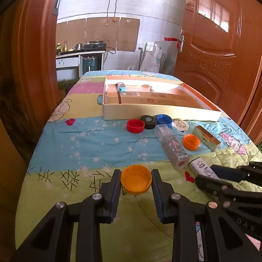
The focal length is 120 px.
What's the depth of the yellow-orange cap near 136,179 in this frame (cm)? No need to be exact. 11 cm
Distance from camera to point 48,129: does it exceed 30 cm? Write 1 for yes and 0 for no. 0
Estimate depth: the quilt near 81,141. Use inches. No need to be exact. 7 in
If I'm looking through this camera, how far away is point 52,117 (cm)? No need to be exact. 22 cm
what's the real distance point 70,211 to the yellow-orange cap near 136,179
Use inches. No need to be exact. 3 in
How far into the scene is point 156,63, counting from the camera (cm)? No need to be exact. 137 cm
